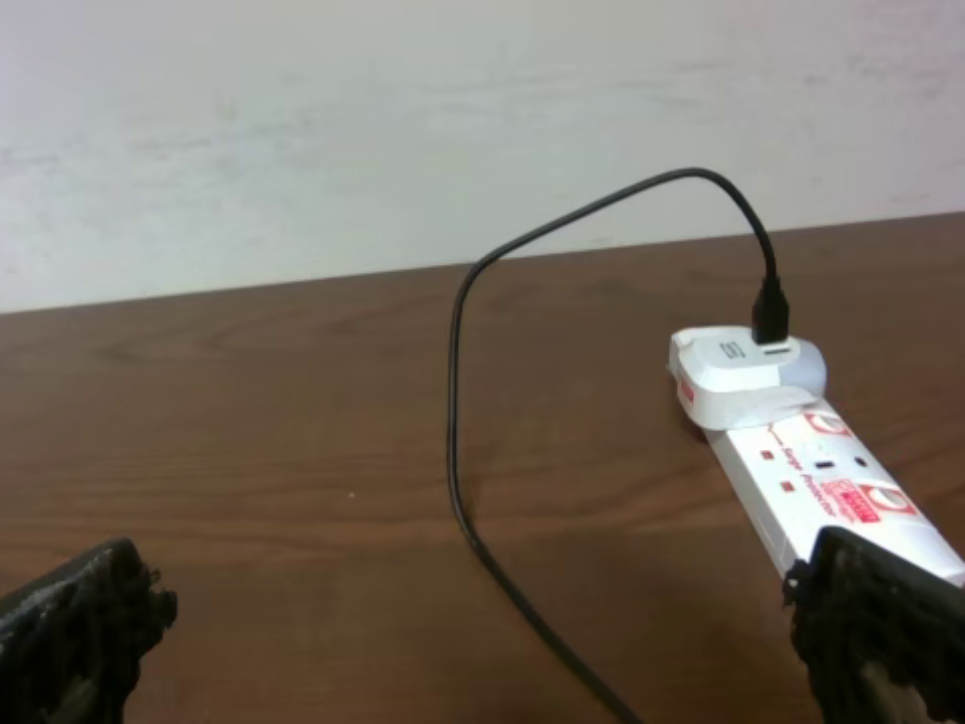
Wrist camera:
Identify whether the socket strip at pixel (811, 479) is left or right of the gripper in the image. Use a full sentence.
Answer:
To grasp the socket strip at pixel (811, 479), the jaws have to slide right.
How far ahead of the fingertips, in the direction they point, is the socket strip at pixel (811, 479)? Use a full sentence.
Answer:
The forward distance from the fingertips along the approach axis to the socket strip at pixel (811, 479) is 17.6 centimeters.
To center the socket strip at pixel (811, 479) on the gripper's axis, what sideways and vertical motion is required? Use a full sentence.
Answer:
The in-plane displacement from the gripper axis to the socket strip at pixel (811, 479) amounts to 15.8 centimeters to the right and 10.2 centimeters down.
